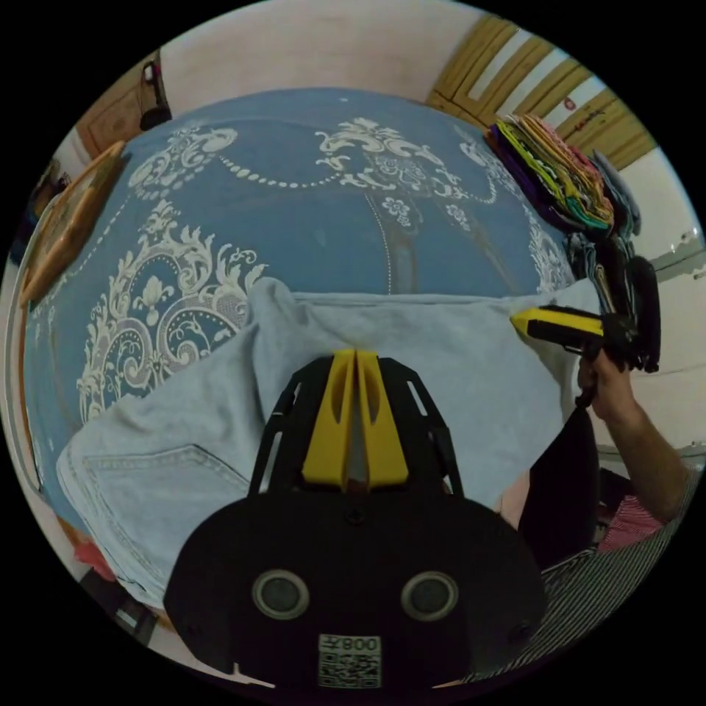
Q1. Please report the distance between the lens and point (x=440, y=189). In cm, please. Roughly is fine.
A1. 30 centimetres

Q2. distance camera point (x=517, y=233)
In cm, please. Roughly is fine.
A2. 34 centimetres

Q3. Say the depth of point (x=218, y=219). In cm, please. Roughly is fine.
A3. 21 centimetres

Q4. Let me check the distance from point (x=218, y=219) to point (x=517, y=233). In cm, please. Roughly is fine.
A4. 60 centimetres

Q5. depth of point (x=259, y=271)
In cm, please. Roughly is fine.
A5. 22 centimetres

